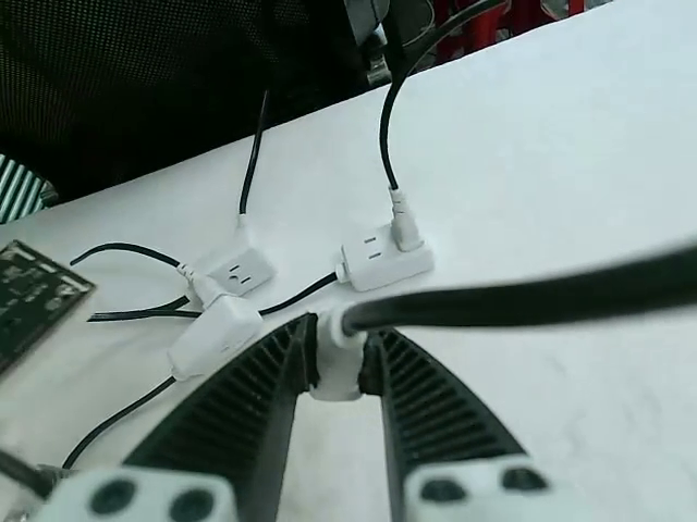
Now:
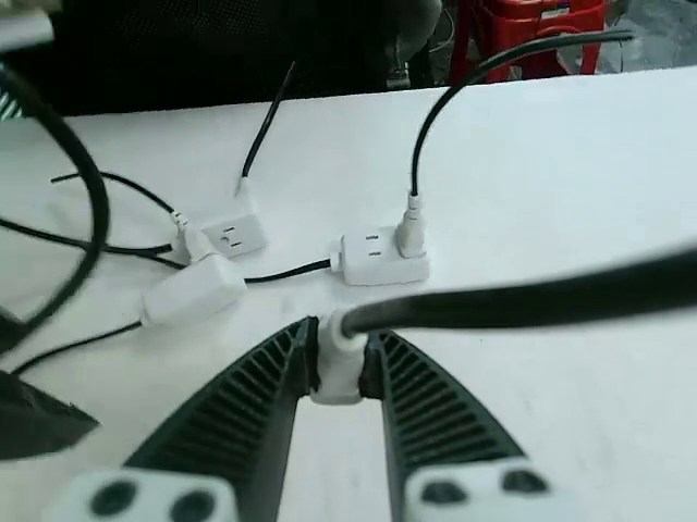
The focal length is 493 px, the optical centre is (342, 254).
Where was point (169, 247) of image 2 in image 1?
[185, 299]
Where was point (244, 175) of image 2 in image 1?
[241, 212]
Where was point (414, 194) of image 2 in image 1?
[394, 187]
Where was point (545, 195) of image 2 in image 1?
[536, 151]
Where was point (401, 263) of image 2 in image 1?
[401, 258]
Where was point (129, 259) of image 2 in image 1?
[151, 320]
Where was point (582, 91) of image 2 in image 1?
[553, 37]
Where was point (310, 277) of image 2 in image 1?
[322, 294]
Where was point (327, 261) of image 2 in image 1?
[333, 274]
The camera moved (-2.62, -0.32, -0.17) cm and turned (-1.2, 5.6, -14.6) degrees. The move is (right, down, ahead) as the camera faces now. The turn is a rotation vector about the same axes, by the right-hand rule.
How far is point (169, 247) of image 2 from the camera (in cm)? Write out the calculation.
In image 1: (185, 299)
Lens distortion: small
With the camera's turn undone = (185, 299) rotated by (1.2, -5.6, 14.6) degrees = (125, 241)
Shift in x = 125 − 169 = -44 px
Pixels from centre = 125 − 342 = -217 px
Depth = (focal length × move right − pixels from centre × move ahead) ÷ shift = (493 × (-2.62) − (-217) × (-0.17)) ÷ (-44) = (-1291.66 − 36.89) ÷ (-44) = -1328.55 ÷ (-44) = 30.2 cm
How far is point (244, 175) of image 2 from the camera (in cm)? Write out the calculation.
In image 1: (241, 212)
Lens distortion: small
With the camera's turn undone = (241, 212) rotated by (1.2, -5.6, 14.6) degrees = (206, 170)
Shift in x = 206 − 244 = -38 px
Pixels from centre = 206 − 342 = -136 px
Depth = (focal length × move right − pixels from centre × move ahead) ÷ shift = (493 × (-2.62) − (-136) × (-0.17)) ÷ (-38) = (-1291.66 − 23.12) ÷ (-38) = -1314.78 ÷ (-38) = 34.6 cm
